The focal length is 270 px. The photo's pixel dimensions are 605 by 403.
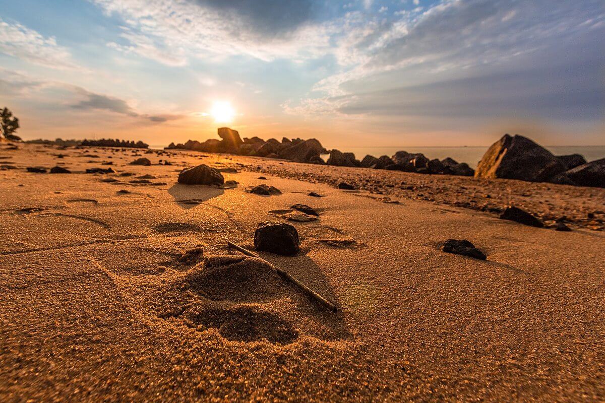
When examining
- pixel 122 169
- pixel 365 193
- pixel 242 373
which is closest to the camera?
pixel 242 373

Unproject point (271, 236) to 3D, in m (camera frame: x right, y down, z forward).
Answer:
(-0.22, 0.25, 1.92)

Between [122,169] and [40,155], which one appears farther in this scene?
[40,155]

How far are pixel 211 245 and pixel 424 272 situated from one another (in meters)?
1.48

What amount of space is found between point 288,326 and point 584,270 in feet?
7.35

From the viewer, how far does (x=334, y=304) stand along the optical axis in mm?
1342

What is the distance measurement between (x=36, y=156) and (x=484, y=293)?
37.6 feet

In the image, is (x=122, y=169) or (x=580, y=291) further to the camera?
(x=122, y=169)

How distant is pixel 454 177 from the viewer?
9.82 meters

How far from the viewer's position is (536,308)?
1401mm

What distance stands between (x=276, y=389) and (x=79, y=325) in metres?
0.82

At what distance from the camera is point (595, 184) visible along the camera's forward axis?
8.12 meters

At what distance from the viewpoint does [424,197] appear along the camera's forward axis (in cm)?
503

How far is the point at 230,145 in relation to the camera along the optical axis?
27.8 m

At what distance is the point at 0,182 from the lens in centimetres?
354

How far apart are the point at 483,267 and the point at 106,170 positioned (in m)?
6.33

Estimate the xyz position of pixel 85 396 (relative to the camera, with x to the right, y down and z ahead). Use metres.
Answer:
(-0.63, 0.57, 0.78)

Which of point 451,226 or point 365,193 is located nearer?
point 451,226

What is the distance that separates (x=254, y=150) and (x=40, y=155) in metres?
16.1

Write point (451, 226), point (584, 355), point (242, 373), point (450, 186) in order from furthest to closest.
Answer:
point (450, 186)
point (451, 226)
point (584, 355)
point (242, 373)

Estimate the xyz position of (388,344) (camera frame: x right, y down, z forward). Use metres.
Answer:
(0.35, 0.58, 1.09)

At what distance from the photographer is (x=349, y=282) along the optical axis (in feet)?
5.12

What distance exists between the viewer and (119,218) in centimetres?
236
